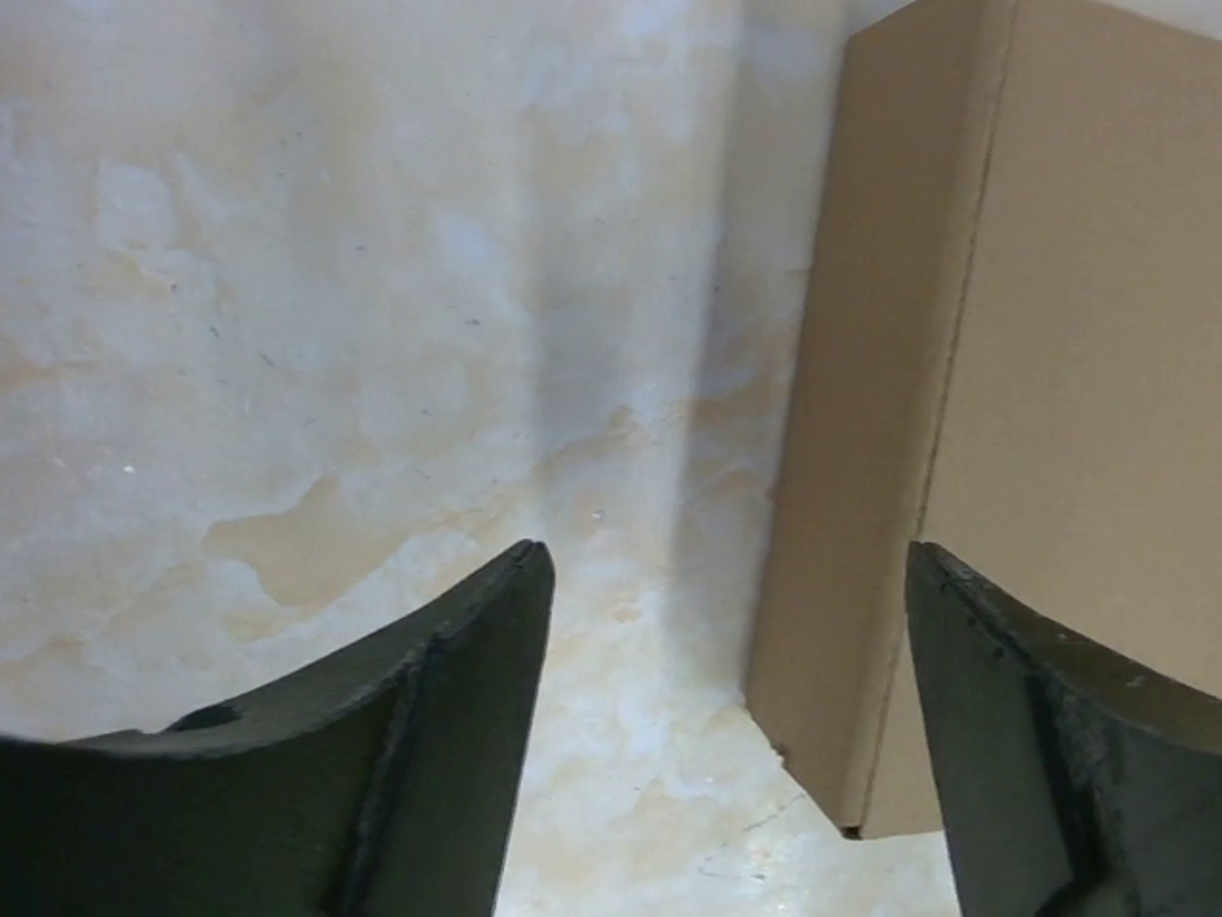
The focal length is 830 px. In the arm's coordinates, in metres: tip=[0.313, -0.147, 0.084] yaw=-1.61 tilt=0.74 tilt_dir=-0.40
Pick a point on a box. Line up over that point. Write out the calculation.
Box: at (1159, 363)
Going straight down, the gripper lands at: (641, 485)
Offset right in the picture ≈ 0.105 m
Offset up in the picture ≈ 0.035 m
Picture right, in the arm's axes = (cos(yaw), sin(yaw)) = (cos(-1.61), sin(-1.61)) = (-0.039, -0.999)
Picture up, in the arm's axes = (-sin(yaw), cos(yaw)) = (0.999, -0.039)
Move = offset right × picture right + offset up × picture up = 0.105 × (-0.039, -0.999) + 0.035 × (0.999, -0.039) = (0.031, -0.106) m
New position = tip + move = (0.313, -0.147) + (0.031, -0.106) = (0.344, -0.253) m
Distance to move = √(0.031² + (-0.106)²) = 0.110 m
Lined up to begin with (within 0.02 m)? 0.110 ≥ 0.02, so no
